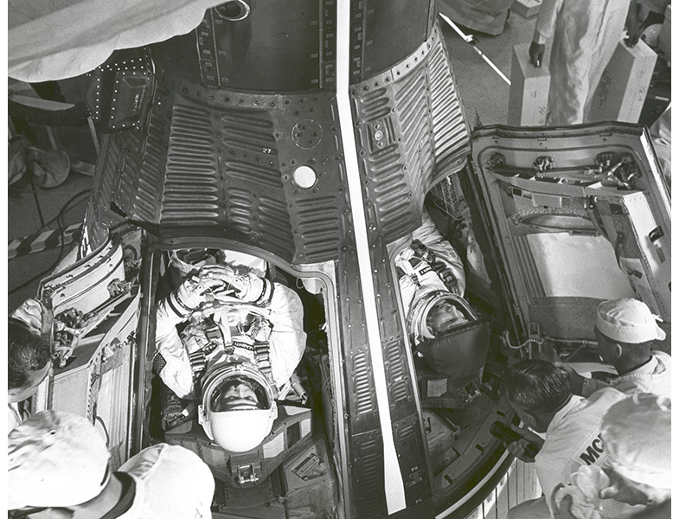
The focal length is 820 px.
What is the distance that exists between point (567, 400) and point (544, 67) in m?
0.99

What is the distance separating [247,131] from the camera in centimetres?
223

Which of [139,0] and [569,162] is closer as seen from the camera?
[139,0]

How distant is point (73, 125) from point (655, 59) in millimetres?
1666

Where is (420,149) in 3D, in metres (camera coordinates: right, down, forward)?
(0.22, -0.32, 2.40)

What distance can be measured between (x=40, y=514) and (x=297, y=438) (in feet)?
2.36

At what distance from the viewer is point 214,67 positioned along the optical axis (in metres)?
2.16

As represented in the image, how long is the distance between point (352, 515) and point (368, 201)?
92 cm

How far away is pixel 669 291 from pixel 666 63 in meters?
0.67

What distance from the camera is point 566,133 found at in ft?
8.11

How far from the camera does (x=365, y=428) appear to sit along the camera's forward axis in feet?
7.85

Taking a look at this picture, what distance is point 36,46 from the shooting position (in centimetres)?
213

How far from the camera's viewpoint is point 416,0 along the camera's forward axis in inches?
86.9

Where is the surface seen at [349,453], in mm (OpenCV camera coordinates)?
(11, 563, 2389)

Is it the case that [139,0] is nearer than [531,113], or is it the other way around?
[139,0]

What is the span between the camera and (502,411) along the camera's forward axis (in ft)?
8.19

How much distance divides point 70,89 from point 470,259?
125 cm

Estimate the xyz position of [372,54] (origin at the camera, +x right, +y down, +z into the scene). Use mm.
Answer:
(71, -551, 2210)

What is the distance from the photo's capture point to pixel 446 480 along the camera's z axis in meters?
2.49

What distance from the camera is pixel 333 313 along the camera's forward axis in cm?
236
